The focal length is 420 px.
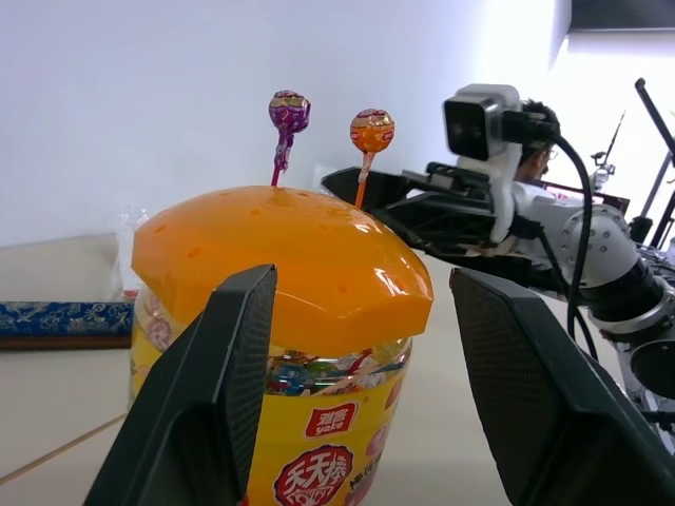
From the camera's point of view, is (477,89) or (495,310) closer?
(495,310)

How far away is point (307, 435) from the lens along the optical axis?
0.157 meters

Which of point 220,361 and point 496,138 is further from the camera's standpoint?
point 496,138

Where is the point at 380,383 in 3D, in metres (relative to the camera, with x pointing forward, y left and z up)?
(0.164, -0.017, -0.051)

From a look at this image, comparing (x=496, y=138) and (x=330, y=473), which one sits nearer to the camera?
(x=330, y=473)

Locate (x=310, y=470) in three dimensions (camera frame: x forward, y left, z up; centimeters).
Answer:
(16.4, 1.1, -8.6)

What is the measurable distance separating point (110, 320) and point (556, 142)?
0.428 metres

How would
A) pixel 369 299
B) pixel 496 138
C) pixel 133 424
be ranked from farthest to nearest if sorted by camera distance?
1. pixel 496 138
2. pixel 369 299
3. pixel 133 424

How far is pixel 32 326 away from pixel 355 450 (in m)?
0.373

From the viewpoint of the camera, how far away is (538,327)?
6.9 cm

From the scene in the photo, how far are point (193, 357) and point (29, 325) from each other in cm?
43.0

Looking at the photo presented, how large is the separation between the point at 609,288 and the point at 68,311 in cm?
49.5

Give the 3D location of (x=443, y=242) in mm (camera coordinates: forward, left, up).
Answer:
(274, -70, 8)

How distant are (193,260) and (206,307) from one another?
8.1cm

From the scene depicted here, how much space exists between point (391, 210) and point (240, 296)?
193mm

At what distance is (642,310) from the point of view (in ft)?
1.078

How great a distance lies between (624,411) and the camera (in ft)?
0.189

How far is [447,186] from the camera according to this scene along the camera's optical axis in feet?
0.950

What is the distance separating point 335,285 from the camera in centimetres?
14.5

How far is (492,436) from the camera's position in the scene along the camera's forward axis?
0.261ft

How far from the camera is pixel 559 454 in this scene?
0.061 meters

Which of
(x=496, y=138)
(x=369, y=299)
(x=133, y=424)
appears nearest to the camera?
(x=133, y=424)

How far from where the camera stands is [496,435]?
0.252ft
